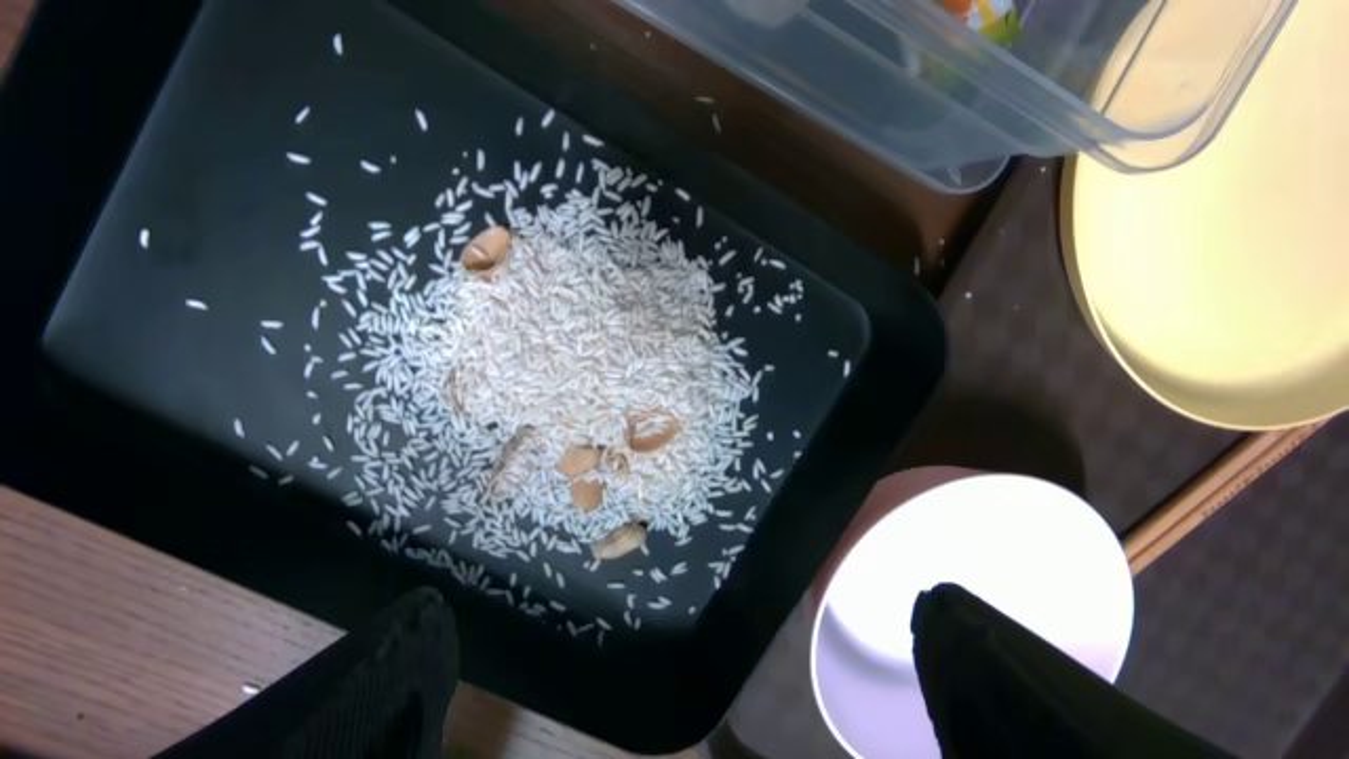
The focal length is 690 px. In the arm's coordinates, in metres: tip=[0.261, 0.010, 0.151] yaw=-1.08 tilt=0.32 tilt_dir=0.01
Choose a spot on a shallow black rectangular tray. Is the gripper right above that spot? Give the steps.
Shallow black rectangular tray: at (123, 401)
Going straight down, the gripper lands at: (611, 402)
Gap right in the image ≈ -0.164 m
Gap up in the image ≈ 0.003 m
Image right, in the arm's axes = (cos(yaw), sin(yaw)) = (cos(-1.08), sin(-1.08)) = (0.471, -0.882)
Image up, in the arm's axes = (-sin(yaw), cos(yaw)) = (0.882, 0.471)
Move = gap right × image right + gap up × image up = -0.164 × (0.471, -0.882) + 0.003 × (0.882, 0.471) = (-0.075, 0.146) m
Target = tip + move = (0.261, 0.010) + (-0.075, 0.146) = (0.186, 0.156) m
Distance to move = √((-0.075)² + 0.146²) = 0.164 m
Lined up (within 0.02 m)? 0.164 ≥ 0.02, so no
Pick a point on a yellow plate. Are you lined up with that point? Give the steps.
Yellow plate: at (1206, 243)
Going straight down, the gripper lands at: (611, 402)
Gap right in the image ≈ 0.236 m
Gap up in the image ≈ 0.059 m
Image right, in the arm's axes = (cos(yaw), sin(yaw)) = (cos(-1.08), sin(-1.08)) = (0.471, -0.882)
Image up, in the arm's axes = (-sin(yaw), cos(yaw)) = (0.882, 0.471)
Move = gap right × image right + gap up × image up = 0.236 × (0.471, -0.882) + 0.059 × (0.882, 0.471) = (0.163, -0.180) m
Target = tip + move = (0.261, 0.010) + (0.163, -0.180) = (0.424, -0.170) m
Distance to move = √(0.163² + (-0.180)²) = 0.243 m
Lined up (within 0.02 m)? 0.243 ≥ 0.02, so no
